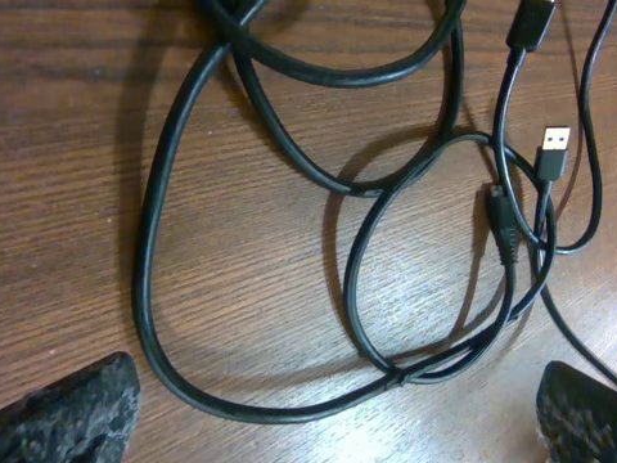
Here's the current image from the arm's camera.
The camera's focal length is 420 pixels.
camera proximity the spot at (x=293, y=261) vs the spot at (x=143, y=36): spot at (x=143, y=36)
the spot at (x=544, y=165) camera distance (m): 0.24
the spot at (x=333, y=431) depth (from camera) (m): 0.18
